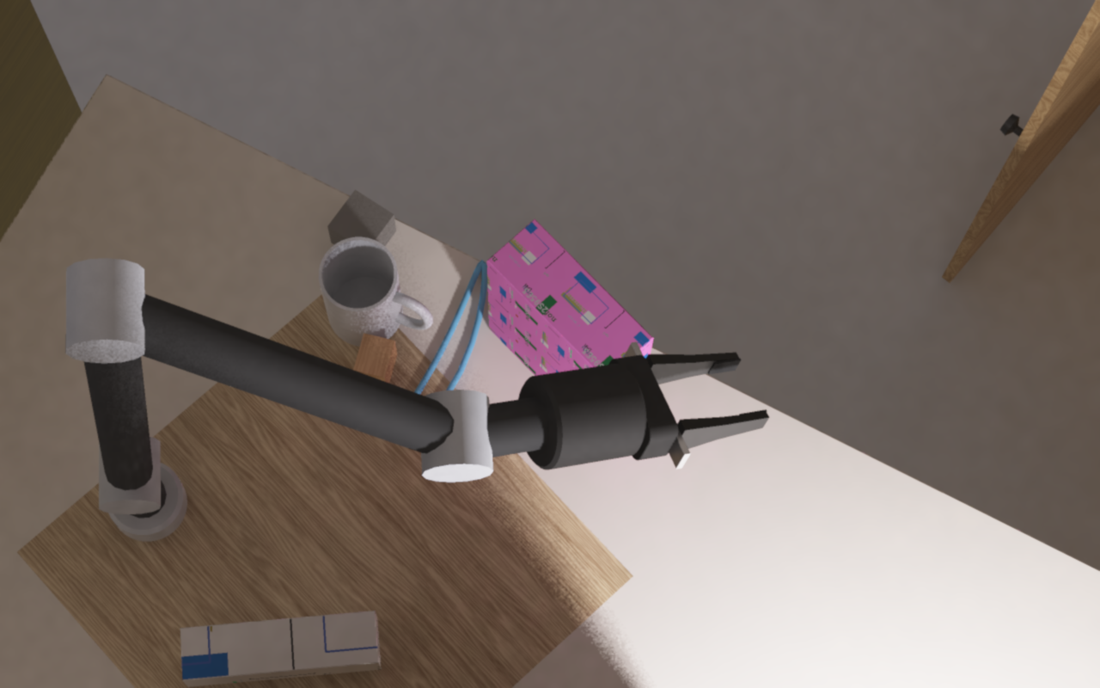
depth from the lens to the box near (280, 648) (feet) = 6.6
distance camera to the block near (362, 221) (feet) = 6.9
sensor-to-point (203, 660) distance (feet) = 6.5
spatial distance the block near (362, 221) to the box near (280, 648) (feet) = 1.3
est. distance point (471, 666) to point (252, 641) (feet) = 0.7
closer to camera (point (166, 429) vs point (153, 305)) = point (153, 305)
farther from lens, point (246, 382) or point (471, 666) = point (471, 666)
